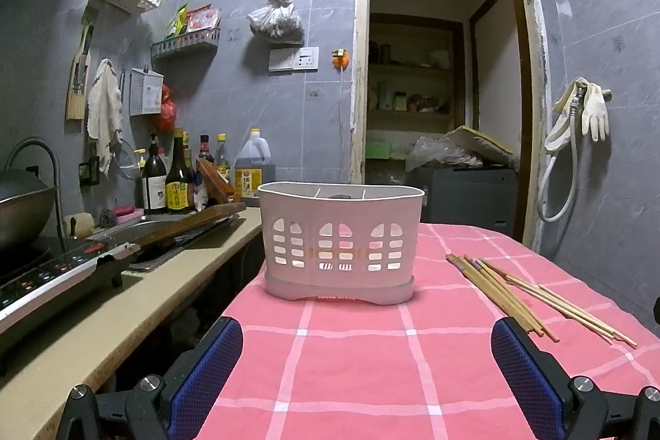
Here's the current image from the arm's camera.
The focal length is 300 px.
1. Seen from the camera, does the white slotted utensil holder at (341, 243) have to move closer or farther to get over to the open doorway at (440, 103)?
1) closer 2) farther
2)
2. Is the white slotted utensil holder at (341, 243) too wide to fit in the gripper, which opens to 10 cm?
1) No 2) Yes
2)
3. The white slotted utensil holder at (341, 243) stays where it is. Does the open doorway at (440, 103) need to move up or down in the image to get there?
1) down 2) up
1)
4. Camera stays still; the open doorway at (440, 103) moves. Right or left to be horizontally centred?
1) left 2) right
1)
